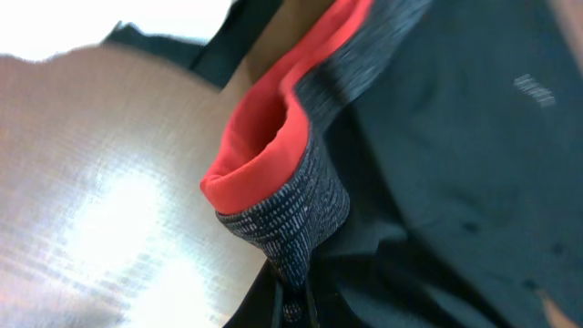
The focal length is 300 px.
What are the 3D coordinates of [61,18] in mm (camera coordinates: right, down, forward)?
(-108, -68, 136)

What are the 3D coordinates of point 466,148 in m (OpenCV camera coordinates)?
(0.149, -0.014, 0.254)

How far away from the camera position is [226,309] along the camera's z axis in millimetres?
229

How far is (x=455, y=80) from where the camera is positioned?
23.7cm

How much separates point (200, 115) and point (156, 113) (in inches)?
1.10

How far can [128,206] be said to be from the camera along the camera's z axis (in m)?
0.197

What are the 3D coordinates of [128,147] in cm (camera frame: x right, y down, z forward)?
(-10.7, -1.1, 19.1)

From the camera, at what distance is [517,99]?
0.834 ft

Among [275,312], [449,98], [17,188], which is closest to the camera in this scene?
[275,312]

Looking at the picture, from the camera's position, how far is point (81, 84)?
177mm

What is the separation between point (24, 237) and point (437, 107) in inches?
12.03

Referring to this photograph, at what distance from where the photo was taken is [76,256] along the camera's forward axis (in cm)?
19.4

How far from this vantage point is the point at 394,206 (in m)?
0.238

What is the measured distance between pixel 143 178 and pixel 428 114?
0.219 m

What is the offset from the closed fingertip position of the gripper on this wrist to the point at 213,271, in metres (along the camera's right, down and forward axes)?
(-0.060, 0.046, 0.126)

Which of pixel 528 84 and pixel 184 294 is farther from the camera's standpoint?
pixel 528 84

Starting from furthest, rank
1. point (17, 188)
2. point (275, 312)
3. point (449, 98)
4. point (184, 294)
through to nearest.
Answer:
point (449, 98)
point (184, 294)
point (17, 188)
point (275, 312)

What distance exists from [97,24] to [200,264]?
0.535ft

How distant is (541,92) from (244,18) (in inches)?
10.31

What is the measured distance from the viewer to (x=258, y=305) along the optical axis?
6.3 centimetres

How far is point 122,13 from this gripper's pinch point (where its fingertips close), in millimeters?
139

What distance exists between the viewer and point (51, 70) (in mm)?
172

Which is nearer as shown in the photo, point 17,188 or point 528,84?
point 17,188

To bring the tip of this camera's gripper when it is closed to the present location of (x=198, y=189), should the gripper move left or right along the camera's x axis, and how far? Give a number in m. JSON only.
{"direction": "left", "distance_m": 0.067}

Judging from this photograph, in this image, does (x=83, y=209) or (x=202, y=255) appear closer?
(x=83, y=209)

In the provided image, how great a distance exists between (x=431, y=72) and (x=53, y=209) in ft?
0.924

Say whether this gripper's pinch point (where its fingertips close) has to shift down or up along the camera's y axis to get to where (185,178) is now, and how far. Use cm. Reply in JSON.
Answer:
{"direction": "up", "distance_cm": 2.4}
